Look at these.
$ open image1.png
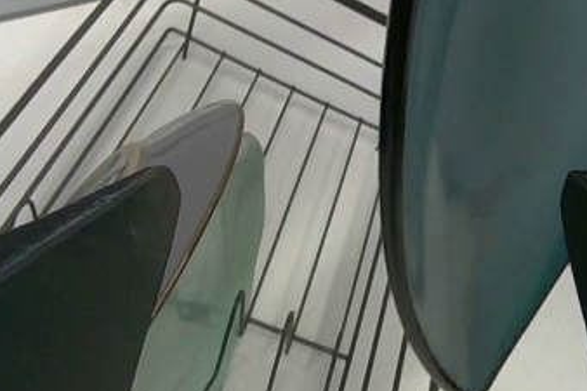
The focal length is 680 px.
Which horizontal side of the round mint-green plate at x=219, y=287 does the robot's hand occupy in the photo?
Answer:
Right
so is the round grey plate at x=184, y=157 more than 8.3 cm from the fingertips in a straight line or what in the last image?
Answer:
Yes
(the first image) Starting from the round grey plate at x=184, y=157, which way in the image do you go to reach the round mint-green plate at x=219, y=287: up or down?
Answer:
Down
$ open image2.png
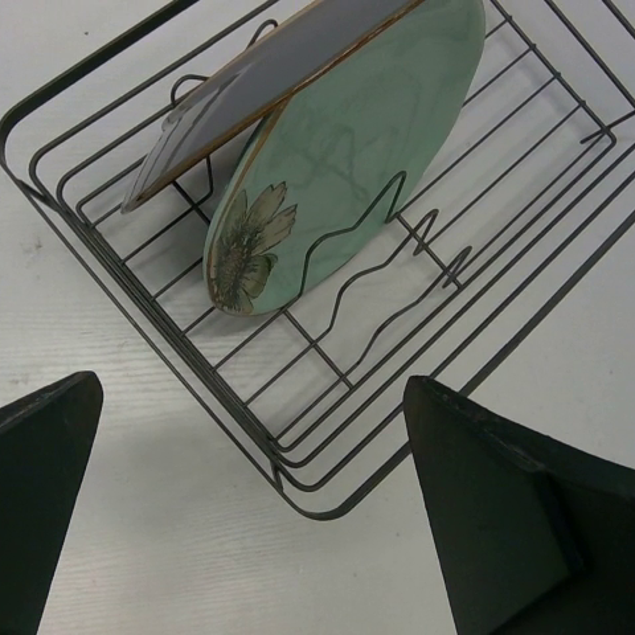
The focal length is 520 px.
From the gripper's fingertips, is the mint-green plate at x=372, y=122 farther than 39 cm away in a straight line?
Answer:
No
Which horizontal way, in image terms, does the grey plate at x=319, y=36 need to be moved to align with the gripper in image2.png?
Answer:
Left
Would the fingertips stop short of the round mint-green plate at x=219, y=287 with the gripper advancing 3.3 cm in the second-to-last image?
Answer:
Yes
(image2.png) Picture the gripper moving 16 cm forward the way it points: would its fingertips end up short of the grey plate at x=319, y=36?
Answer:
No
